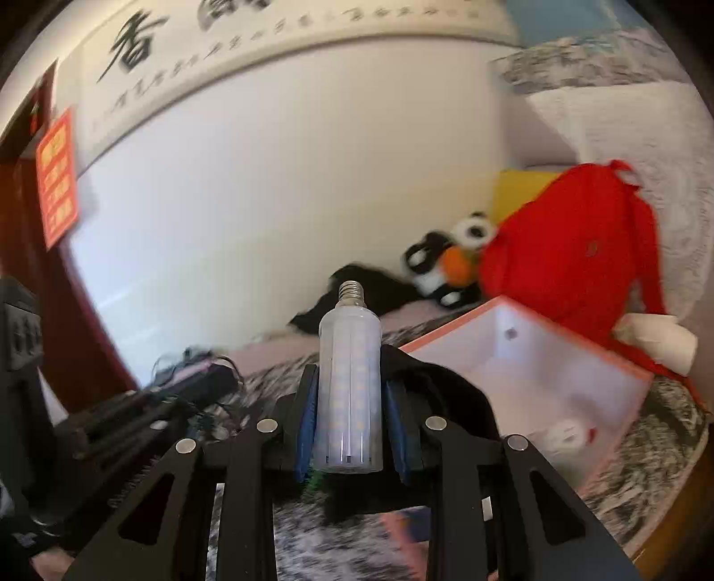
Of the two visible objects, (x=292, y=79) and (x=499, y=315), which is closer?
(x=499, y=315)

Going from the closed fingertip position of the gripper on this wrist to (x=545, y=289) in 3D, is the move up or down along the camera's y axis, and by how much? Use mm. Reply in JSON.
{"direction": "up", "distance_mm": 60}

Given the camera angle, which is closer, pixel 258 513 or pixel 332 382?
pixel 258 513

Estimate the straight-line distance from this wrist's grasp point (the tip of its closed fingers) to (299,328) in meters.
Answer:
0.680

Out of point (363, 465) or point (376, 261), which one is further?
point (376, 261)

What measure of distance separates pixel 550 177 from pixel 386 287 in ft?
1.960

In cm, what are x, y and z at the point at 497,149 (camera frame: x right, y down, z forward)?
(49.6, -51.6, 72.7)

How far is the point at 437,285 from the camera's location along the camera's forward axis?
0.688m

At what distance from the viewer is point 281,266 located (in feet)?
2.591

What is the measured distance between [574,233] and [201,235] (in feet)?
3.076

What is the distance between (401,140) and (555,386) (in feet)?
2.391

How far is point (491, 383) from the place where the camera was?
415 mm

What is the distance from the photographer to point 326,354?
10.9 cm

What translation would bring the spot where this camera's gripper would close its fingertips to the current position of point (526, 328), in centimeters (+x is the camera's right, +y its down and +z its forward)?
(28.6, 0.7, 25.1)

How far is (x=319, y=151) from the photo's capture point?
679 mm

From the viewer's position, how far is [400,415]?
82 mm

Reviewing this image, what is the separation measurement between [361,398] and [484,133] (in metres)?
0.953

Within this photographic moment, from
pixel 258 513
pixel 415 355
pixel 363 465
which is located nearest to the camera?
pixel 258 513

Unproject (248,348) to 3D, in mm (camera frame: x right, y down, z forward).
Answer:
(-308, 139, 772)

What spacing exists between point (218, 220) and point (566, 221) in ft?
2.864

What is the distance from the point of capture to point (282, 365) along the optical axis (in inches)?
25.20

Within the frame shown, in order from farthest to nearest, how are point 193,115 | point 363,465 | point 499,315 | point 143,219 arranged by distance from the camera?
point 143,219 > point 193,115 > point 499,315 > point 363,465

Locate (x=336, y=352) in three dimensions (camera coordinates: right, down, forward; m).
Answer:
(-0.006, 0.020, 0.107)

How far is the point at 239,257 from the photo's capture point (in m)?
0.761

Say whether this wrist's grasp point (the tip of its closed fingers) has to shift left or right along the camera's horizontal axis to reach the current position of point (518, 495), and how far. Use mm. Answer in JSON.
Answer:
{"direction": "right", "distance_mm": 38}

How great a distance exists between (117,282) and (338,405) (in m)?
1.038

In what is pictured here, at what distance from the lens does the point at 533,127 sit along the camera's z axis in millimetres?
540
